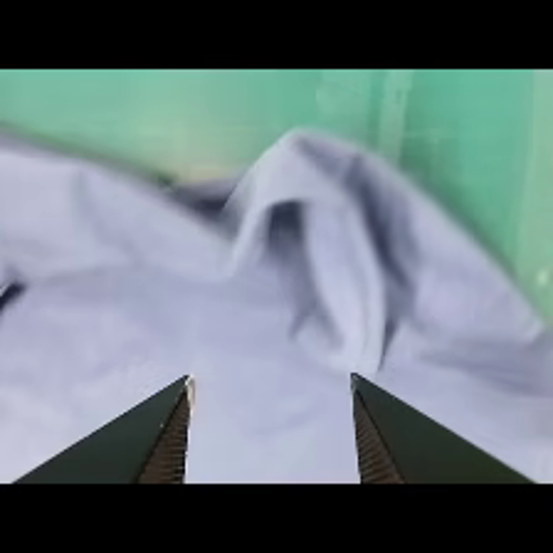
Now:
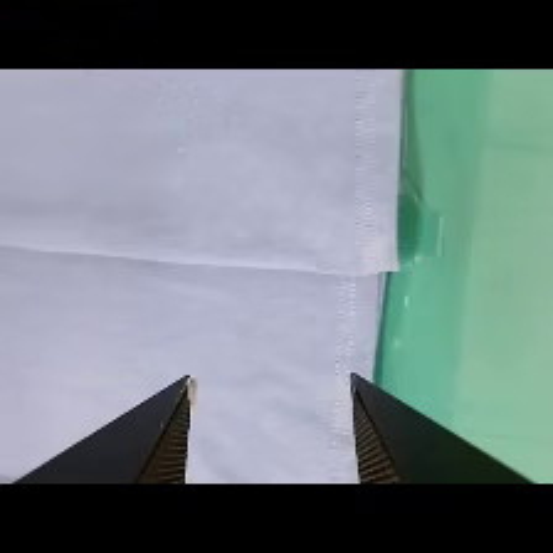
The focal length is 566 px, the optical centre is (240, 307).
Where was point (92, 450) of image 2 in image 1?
on the gripper
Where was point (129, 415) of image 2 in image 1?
on the gripper
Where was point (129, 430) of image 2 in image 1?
on the gripper
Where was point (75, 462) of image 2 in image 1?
on the gripper
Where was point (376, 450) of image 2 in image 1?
on the gripper
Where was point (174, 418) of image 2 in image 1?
on the gripper
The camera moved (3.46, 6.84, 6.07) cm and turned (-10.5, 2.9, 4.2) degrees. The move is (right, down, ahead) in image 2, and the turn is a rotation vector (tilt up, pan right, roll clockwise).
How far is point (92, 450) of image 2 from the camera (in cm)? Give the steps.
Same point in image 1: it moves with the camera, so can't triangulate
Estimated depth ≈ 11.7 cm
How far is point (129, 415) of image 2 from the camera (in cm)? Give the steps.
Same point in image 1: it moves with the camera, so can't triangulate
Estimated depth ≈ 13.7 cm
